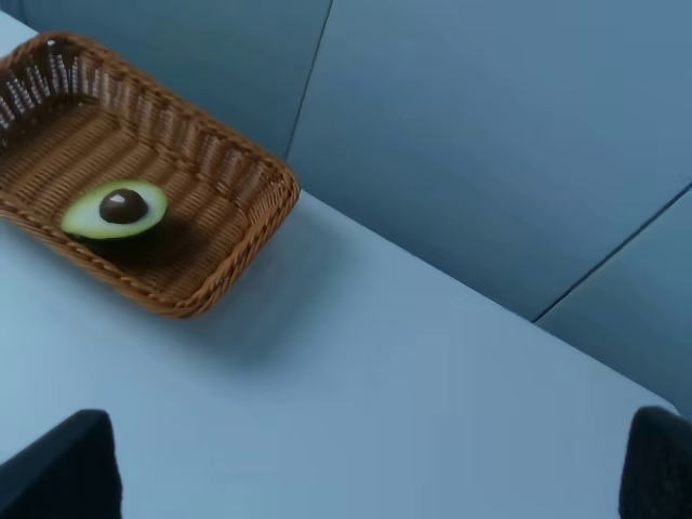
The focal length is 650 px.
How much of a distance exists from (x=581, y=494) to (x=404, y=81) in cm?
44.0

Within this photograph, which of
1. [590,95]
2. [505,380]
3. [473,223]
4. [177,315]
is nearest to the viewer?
[177,315]

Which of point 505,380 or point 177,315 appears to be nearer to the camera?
point 177,315

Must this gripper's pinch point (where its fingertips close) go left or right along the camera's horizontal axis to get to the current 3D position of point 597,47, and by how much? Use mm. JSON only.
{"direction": "right", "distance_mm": 210}

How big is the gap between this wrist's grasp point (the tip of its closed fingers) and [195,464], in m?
0.457

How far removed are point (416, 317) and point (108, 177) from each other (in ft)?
1.101

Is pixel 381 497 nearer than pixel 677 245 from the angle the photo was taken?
Yes

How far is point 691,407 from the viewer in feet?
2.577

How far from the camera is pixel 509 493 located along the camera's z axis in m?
0.595

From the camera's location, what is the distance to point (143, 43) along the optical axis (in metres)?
0.852

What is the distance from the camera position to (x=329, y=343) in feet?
2.047

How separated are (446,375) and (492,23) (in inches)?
13.03

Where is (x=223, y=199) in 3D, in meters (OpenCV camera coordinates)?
(-0.123, -0.066, 0.663)

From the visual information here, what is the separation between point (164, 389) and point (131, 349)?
0.047 meters

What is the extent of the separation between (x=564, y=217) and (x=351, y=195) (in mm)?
268

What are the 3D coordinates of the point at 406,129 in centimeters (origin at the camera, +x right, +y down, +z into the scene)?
(6.9, -14.9, 72.1)

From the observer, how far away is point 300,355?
0.610 m

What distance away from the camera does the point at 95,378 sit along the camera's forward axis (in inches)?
21.69

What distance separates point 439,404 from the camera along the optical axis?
2.039 feet

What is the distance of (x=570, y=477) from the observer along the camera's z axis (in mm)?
620

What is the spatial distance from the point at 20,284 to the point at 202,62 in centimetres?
38.4

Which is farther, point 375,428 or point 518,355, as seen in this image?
point 518,355

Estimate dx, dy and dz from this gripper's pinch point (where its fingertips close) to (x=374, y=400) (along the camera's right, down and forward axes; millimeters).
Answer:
(24, 96, 486)

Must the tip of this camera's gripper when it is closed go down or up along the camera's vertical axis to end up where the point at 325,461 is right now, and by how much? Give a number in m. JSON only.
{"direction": "down", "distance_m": 0.140}

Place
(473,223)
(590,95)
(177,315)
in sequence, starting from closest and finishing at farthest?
(177,315) → (590,95) → (473,223)

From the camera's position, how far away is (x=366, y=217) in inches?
33.63

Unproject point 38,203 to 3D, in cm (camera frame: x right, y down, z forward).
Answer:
(-28.3, -5.6, 60.9)
